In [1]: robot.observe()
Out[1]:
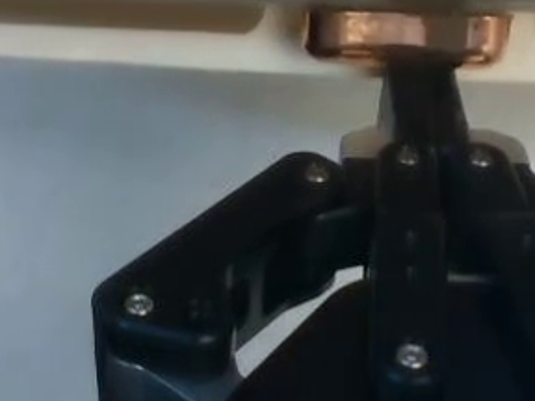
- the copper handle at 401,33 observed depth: 24.8 cm.
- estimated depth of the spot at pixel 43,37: 27.2 cm.
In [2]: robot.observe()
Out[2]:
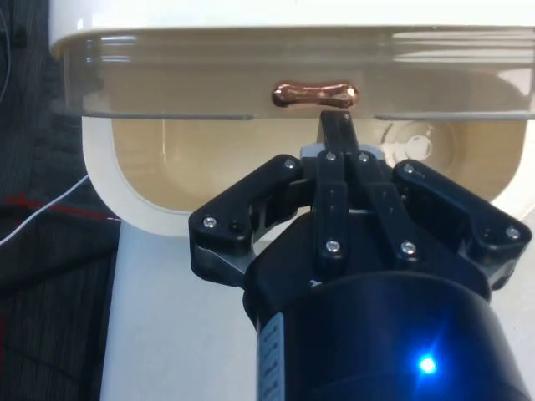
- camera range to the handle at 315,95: 26.0 cm.
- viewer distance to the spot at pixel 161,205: 40.2 cm.
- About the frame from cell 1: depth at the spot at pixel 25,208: 42.6 cm.
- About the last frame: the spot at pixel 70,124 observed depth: 134.3 cm.
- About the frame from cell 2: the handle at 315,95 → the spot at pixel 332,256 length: 14.1 cm.
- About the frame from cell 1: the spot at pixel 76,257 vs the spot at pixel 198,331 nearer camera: The spot at pixel 198,331.
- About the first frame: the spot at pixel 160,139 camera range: 41.5 cm.
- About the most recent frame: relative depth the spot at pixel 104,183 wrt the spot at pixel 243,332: -15.0 cm.
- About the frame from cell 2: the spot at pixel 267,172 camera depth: 18.6 cm.
